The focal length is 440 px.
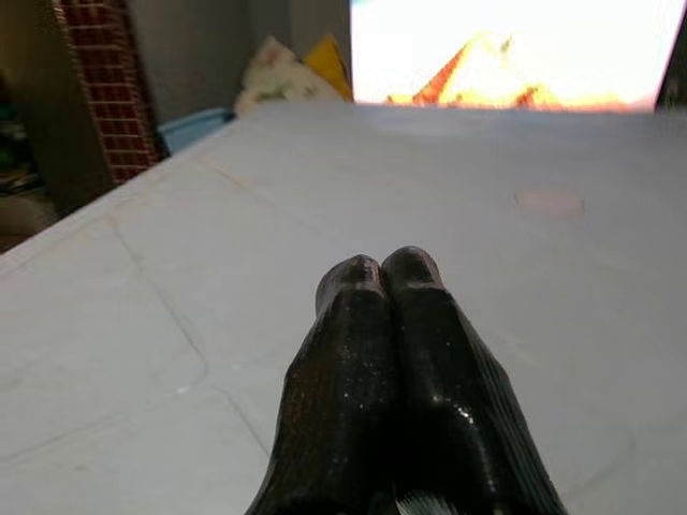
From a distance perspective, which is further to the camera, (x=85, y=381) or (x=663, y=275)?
(x=663, y=275)

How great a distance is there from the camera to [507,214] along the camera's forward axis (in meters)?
0.330

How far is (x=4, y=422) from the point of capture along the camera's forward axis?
0.180 meters

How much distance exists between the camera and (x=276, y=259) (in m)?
0.284

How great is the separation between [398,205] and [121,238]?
0.694ft

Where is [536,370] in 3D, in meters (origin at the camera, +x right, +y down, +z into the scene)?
(0.085, 0.052, 0.191)

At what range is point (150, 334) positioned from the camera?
0.223 metres

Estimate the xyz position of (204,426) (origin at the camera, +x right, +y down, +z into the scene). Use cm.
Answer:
(-5.6, 7.0, 17.3)

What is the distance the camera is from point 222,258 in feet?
0.948

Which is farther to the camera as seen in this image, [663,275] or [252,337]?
[663,275]

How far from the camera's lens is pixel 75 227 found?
1.113ft

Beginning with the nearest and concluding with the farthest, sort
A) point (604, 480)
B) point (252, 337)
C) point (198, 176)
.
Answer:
point (604, 480) → point (252, 337) → point (198, 176)

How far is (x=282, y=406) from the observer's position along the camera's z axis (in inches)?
2.43

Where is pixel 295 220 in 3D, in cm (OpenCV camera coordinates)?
(-3.7, -2.4, 33.3)

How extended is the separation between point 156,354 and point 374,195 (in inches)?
8.63

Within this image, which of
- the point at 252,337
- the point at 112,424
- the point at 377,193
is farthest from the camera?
the point at 377,193

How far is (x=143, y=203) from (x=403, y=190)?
226 millimetres

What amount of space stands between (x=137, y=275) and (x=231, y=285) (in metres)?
0.066

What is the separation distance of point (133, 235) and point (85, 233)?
41 millimetres

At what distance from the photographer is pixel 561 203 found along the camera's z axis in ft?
1.128

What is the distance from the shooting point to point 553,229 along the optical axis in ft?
1.005
